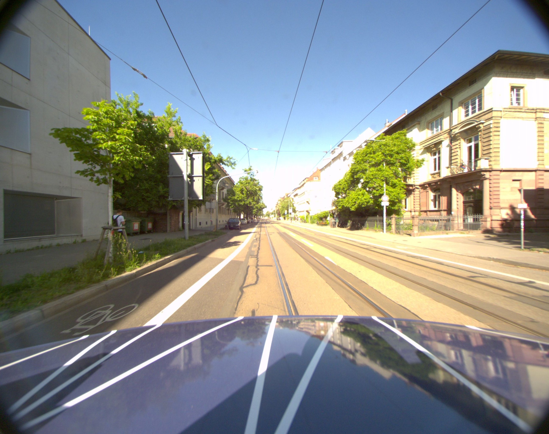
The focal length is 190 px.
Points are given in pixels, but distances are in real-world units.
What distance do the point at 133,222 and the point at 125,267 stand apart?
10.9 meters

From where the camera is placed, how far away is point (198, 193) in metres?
12.8

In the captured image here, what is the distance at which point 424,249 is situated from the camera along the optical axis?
1101cm

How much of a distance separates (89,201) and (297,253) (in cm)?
1255

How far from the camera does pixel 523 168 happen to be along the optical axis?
1475cm

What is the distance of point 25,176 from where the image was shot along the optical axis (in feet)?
27.4

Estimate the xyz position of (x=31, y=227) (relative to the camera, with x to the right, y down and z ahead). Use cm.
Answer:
(-1117, 39, 882)

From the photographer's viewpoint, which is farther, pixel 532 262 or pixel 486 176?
pixel 486 176

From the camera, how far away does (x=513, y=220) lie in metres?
14.7

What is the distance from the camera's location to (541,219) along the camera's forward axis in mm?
14740

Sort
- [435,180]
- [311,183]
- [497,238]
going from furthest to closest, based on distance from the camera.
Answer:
1. [311,183]
2. [435,180]
3. [497,238]

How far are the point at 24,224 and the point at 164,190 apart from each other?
7.79 metres

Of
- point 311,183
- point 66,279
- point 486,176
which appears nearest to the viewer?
point 66,279

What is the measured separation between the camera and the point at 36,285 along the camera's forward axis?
4379 millimetres

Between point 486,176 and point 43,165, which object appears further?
point 486,176

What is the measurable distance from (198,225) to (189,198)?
13531mm

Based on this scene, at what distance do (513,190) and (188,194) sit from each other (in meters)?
24.2

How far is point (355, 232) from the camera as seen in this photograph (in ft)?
73.5

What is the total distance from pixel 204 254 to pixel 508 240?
19.8 m

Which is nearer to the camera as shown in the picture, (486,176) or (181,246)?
(181,246)

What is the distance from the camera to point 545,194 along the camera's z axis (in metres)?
14.9

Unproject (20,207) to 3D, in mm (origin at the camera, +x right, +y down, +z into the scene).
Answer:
(-11153, -514, 8426)

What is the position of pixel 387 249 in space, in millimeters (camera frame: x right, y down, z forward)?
(6244, 1703, 10798)
